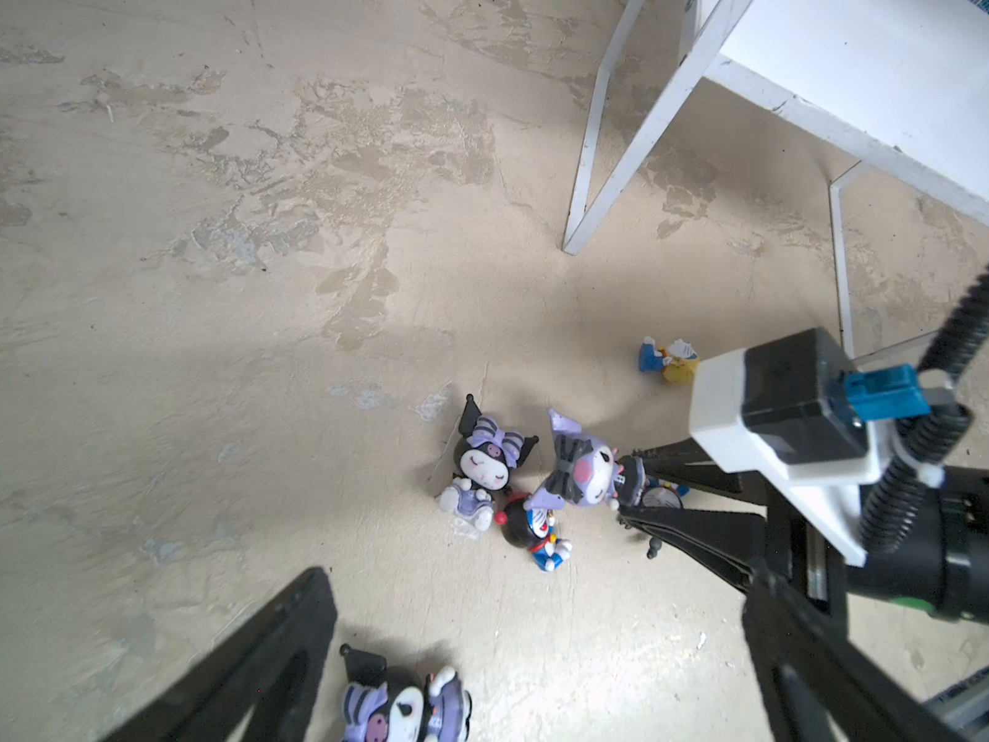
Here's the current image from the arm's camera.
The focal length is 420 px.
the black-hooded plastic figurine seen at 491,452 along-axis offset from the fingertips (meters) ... 0.124
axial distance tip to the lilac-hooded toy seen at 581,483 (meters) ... 0.102
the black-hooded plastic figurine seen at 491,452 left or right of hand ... left
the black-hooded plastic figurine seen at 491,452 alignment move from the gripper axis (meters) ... left 0.029; down 0.059
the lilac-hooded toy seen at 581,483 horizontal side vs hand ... right
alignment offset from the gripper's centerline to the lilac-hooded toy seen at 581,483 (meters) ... right 0.019; down 0.061
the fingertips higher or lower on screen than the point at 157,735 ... higher
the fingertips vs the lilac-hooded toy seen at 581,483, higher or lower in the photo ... lower
